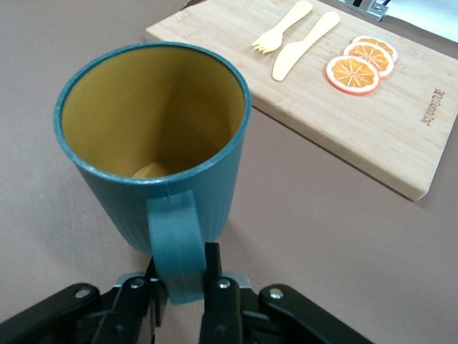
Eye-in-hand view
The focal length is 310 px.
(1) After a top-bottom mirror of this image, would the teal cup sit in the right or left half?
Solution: left
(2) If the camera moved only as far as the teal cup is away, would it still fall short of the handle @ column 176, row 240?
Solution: no
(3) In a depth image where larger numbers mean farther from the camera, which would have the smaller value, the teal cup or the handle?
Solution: the handle
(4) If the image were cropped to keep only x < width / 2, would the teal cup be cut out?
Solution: no
